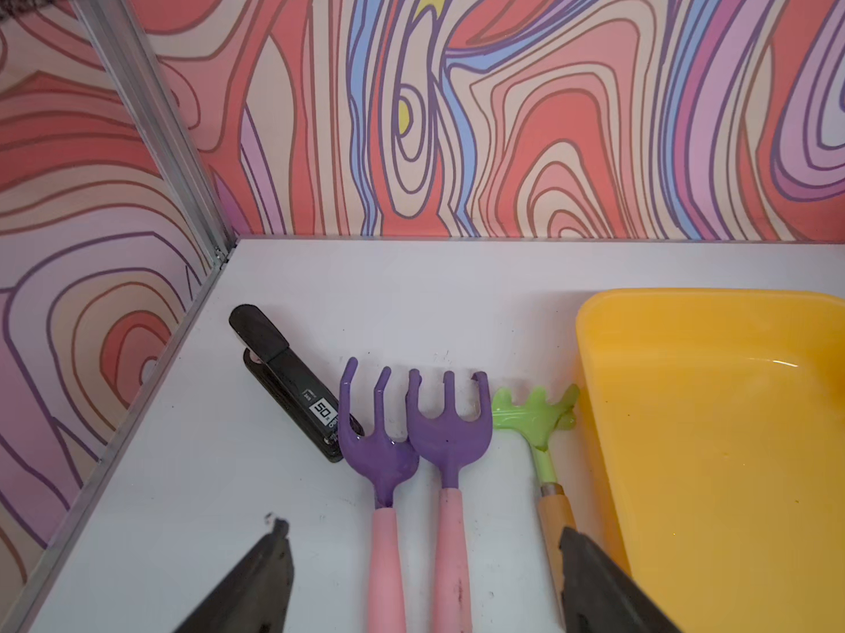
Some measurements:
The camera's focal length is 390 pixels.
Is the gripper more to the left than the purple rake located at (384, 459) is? no
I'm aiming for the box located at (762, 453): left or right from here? Right, that's it.
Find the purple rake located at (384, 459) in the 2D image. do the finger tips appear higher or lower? The finger tips are lower in the 2D image.
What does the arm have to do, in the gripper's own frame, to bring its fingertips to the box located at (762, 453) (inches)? Go 10.8 inches right, 5.0 inches down and 6.8 inches forward.
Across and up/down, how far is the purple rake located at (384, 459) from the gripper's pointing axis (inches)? Shift 1.1 inches left and 4.8 inches down.
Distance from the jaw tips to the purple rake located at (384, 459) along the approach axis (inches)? Around 6.3 inches forward.
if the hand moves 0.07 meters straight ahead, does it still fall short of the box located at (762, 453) yes
